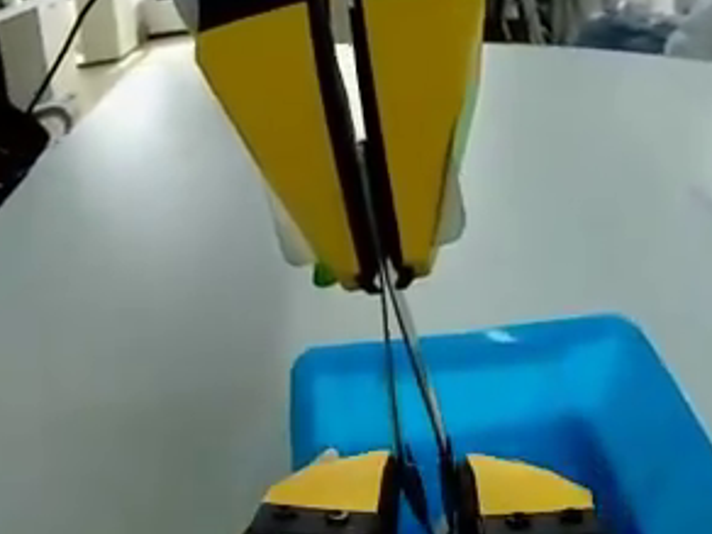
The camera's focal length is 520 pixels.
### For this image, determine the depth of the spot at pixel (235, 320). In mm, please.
254 millimetres.

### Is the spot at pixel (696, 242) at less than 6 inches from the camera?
No.

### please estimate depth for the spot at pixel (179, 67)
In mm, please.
655 millimetres.

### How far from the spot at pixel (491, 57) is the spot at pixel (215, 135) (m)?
0.405 metres.

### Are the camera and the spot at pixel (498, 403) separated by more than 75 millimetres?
Yes.

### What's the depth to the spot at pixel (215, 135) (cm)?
44.6 centimetres.

